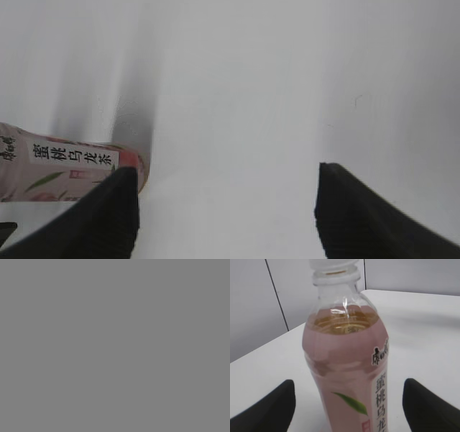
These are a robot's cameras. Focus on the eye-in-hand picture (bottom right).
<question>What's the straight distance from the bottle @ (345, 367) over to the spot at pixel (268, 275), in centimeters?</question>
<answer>48.9</answer>
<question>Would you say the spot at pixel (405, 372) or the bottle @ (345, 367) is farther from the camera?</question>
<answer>spot at pixel (405, 372)</answer>
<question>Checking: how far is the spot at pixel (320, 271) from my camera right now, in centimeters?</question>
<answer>60.8</answer>
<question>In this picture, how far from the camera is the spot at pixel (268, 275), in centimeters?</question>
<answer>50.0</answer>
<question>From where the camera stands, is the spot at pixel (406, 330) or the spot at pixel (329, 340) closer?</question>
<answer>spot at pixel (329, 340)</answer>
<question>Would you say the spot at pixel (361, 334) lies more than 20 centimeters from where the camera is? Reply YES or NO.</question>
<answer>NO</answer>
